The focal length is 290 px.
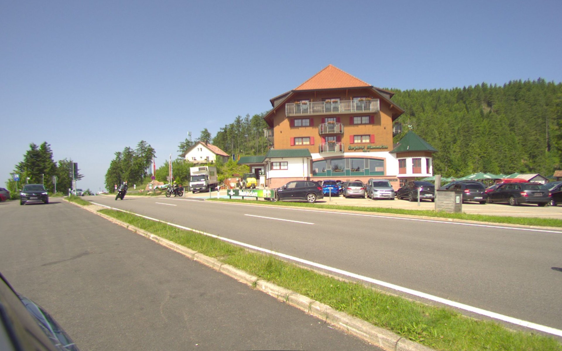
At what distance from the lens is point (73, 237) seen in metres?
7.91

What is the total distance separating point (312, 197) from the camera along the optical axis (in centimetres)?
2063

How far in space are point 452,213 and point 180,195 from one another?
30.5 m

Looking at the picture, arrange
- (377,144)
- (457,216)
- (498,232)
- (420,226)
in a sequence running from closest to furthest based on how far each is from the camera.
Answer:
(498,232)
(420,226)
(457,216)
(377,144)

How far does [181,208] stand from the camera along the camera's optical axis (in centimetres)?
1721

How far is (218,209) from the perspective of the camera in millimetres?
15536

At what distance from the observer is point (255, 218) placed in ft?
36.6

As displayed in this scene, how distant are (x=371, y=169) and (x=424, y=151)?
9713mm

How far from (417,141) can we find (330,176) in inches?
539

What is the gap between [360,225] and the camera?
920 centimetres

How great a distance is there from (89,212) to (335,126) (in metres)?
35.4

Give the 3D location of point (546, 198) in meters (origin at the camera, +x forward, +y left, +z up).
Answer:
(16.71, -15.42, -1.32)

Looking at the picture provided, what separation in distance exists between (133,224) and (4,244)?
306 cm

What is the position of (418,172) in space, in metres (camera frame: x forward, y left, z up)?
(42.39, -20.53, 0.25)

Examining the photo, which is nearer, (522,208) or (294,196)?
(522,208)

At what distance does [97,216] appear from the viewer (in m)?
13.2

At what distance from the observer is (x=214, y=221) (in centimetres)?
1049

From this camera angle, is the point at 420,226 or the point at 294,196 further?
the point at 294,196

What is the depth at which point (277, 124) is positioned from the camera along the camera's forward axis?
46551 mm

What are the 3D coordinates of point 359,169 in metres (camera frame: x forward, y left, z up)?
(51.41, -14.57, 0.86)

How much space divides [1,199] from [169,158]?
20820mm

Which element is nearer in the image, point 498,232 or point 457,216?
point 498,232

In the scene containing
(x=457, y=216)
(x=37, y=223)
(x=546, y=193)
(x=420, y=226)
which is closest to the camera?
(x=420, y=226)
